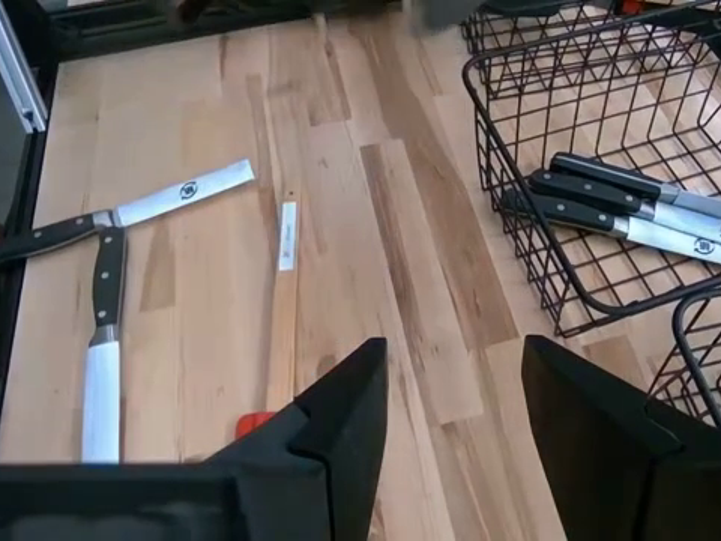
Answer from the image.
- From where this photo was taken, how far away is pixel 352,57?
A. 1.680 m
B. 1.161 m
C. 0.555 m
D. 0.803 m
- C
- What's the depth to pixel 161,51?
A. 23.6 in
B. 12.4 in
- A
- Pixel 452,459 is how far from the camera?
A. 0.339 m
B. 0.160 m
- A
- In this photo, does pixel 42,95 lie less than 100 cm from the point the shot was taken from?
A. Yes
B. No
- A
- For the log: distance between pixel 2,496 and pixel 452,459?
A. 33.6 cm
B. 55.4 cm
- A
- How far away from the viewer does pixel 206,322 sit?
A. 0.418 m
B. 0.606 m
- A
